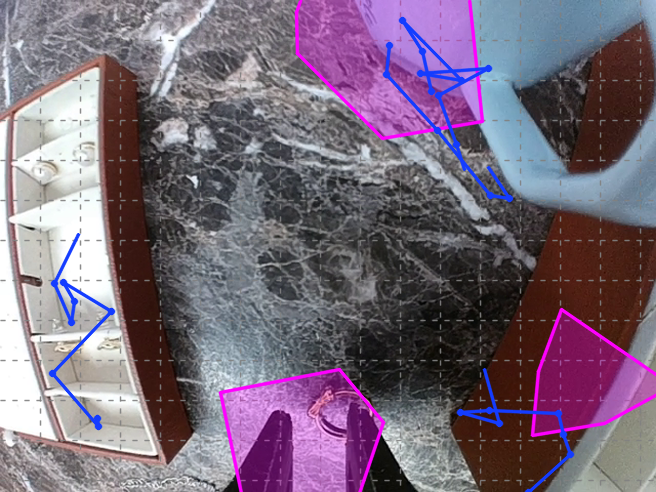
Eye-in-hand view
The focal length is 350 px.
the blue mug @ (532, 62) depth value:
6.4 cm.
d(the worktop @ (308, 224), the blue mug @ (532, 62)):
8.5 cm.
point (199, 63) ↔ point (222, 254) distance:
7.7 cm.
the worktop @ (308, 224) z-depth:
12.0 cm.
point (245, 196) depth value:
12.1 cm.
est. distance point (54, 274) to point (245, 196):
9.8 cm.
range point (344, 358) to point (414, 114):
9.0 cm.
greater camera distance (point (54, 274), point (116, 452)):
Point (54, 274).
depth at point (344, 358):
12.0 cm.
